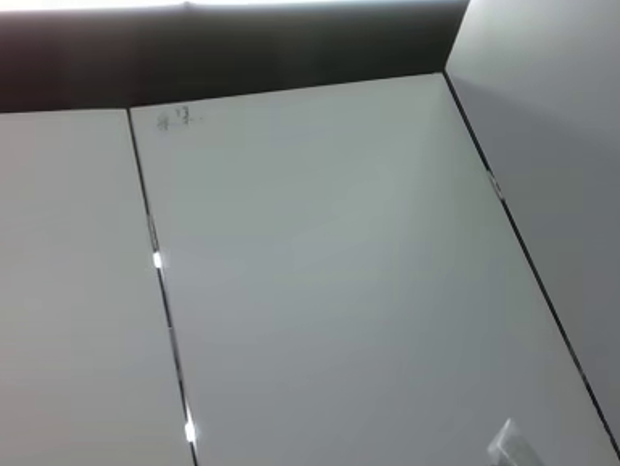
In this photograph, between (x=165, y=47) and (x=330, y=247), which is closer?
(x=330, y=247)

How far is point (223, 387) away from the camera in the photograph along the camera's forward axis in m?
0.987

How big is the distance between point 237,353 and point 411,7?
260.7 centimetres

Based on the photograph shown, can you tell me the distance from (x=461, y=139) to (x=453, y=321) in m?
0.269

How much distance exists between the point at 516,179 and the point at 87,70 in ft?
7.226

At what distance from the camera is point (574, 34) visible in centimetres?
96.7

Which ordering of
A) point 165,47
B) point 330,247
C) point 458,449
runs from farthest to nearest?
point 165,47 → point 330,247 → point 458,449

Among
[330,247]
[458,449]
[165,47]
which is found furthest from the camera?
[165,47]

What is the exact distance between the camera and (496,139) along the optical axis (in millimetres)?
1156

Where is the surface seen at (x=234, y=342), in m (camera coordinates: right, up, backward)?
(-0.077, -0.112, -1.018)

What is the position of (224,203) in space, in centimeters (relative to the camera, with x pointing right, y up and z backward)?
(-9.7, 3.3, -111.8)

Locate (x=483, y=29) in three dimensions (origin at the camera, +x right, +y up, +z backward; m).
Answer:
(0.210, 0.245, -1.156)

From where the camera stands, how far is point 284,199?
113.1 centimetres

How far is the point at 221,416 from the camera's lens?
969mm

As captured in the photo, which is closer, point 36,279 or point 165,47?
point 36,279

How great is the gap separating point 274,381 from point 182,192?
25.7 centimetres

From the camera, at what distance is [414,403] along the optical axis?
99.2cm

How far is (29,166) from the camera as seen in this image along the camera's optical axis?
3.680ft

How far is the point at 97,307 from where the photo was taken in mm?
1027

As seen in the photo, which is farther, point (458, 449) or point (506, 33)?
point (506, 33)

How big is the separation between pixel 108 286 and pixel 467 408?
0.391 m

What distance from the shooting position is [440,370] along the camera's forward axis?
3.334 feet

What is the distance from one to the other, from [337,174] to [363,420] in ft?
1.027
